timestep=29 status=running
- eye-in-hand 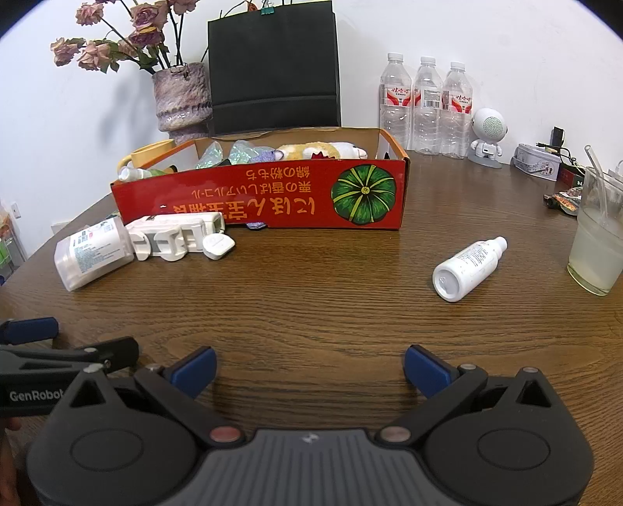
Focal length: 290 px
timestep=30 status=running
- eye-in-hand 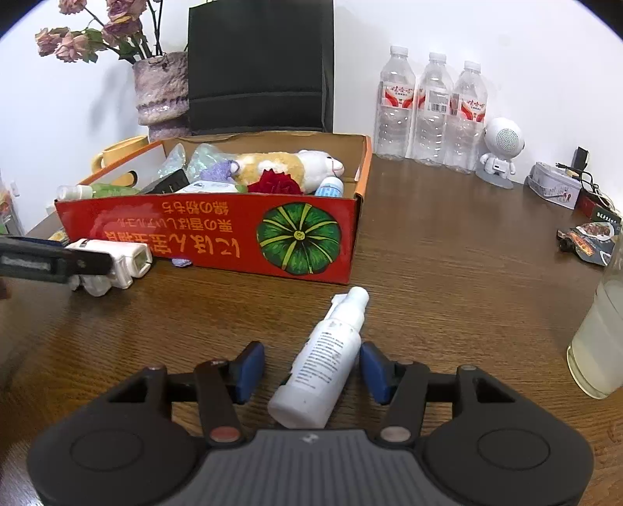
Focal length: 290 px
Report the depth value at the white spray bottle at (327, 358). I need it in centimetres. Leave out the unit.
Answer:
12.7
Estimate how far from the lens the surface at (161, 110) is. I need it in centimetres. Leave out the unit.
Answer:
44.1
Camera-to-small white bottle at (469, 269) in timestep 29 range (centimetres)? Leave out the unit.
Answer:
17.8
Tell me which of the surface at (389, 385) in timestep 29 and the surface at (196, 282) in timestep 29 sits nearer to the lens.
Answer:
surface at (389, 385) in timestep 29
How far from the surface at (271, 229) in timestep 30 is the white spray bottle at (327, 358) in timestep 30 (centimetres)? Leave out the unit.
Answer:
10.3
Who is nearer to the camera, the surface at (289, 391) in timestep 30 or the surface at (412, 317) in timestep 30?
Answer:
surface at (289, 391) in timestep 30
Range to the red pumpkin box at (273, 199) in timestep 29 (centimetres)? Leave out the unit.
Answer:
26.4
